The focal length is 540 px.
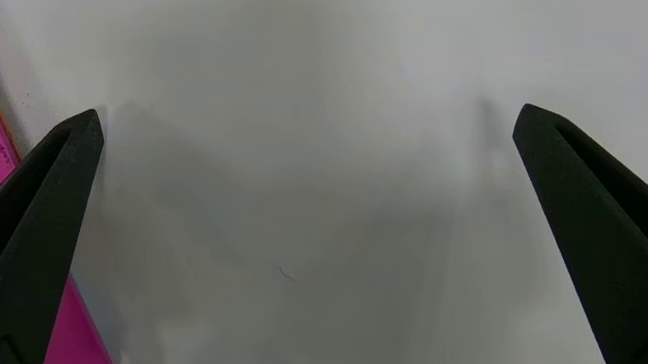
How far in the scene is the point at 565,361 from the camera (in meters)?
0.148

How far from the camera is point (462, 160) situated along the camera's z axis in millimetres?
148

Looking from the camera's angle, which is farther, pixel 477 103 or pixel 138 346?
pixel 477 103

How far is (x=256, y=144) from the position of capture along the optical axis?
136 millimetres

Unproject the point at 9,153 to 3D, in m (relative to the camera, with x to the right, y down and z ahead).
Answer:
(-0.070, -0.006, 0.112)

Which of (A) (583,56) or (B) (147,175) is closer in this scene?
(B) (147,175)

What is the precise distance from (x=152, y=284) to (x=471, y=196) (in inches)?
3.35

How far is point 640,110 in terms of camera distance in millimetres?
163

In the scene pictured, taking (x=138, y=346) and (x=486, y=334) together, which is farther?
(x=486, y=334)

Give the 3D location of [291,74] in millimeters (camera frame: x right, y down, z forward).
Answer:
(-9, -28, 140)

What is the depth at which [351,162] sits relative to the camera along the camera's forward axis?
0.462 feet

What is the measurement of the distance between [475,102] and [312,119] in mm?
46

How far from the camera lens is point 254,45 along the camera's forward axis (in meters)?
0.139

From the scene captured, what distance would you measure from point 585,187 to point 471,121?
0.051 meters

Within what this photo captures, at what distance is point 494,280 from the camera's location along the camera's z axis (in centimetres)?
14.6

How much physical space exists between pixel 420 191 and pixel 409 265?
1.9 centimetres

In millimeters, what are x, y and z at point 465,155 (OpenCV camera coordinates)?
(37, -7, 148)

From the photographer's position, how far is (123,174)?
5.00 inches

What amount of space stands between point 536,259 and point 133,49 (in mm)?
119

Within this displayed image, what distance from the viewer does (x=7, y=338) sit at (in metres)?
0.076

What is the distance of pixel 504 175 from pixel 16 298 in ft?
0.397
